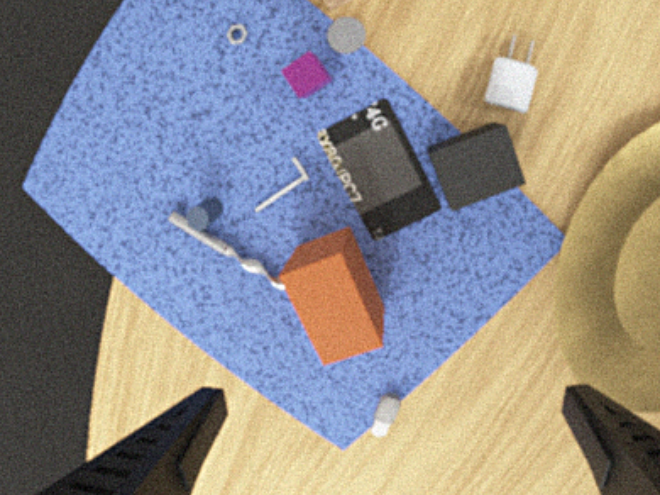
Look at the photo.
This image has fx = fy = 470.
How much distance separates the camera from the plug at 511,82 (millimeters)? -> Roughly 270 millimeters
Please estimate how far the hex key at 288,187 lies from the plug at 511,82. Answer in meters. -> Roughly 0.164 meters
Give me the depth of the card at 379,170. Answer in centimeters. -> Roughly 31.6 centimeters
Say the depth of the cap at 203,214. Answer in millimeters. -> Roughly 310 millimeters
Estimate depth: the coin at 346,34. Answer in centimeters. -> Roughly 29.0 centimeters
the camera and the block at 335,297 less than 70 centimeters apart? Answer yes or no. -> Yes
